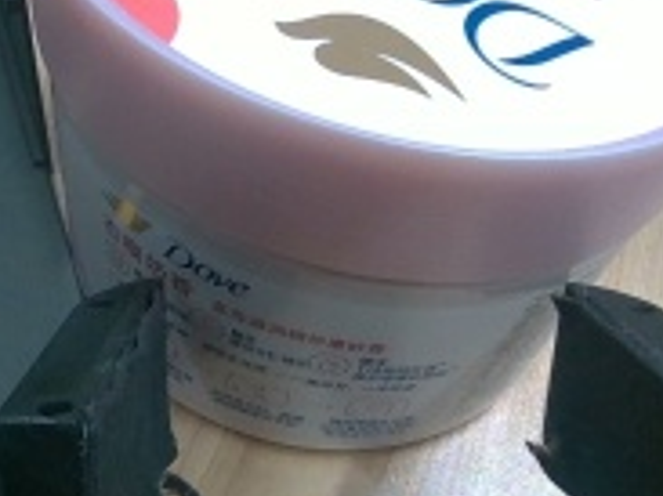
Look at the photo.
**Pixel x=215, y=439 and pixel x=284, y=77: distance? (Unit: cm) Round it.**
7 cm

**What's the distance to pixel x=469, y=414 from the camera position? (Unit: cm) Round it.**
Close to 14 cm.

**What's the length of the vector from pixel x=77, y=168 to pixel x=436, y=432? (Unit: cm) Round it.**
Close to 7 cm.

**Which sits further from the lens, pixel x=436, y=432 or pixel x=77, y=168?**
Pixel x=436, y=432 is farther.

**Could you estimate how far pixel x=574, y=85 is from the camera? (Unit: cm) Round it.**
Pixel x=574, y=85 sits about 9 cm away.

**In terms of distance from the camera, does pixel x=284, y=77 exceed pixel x=215, y=439? Answer yes or no.**
no

**What distance is pixel x=273, y=439 from the camera at? (Unit: cm) Round it.**
I'd say 13 cm.

**What's the as-the-crow-flies distance from pixel x=273, y=439 to pixel x=574, y=85? (Unit: cm) Round it.**
My estimate is 7 cm.

